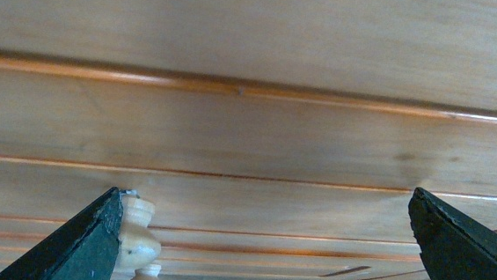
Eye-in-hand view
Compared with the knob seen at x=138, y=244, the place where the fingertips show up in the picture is higher.
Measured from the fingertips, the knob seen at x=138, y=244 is 4 centimeters away.
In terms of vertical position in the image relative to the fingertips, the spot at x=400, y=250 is further down.
